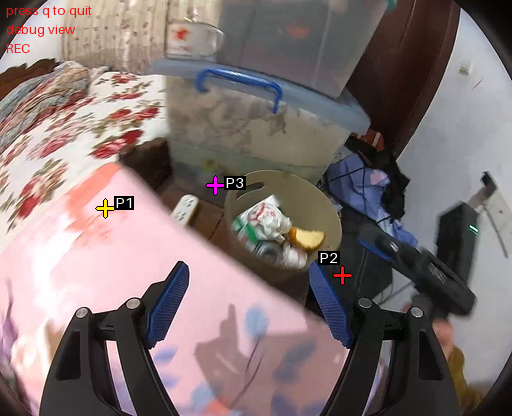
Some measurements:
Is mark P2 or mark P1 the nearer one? Mark P1.
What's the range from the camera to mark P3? 512 mm.
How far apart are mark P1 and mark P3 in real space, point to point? 301 mm.
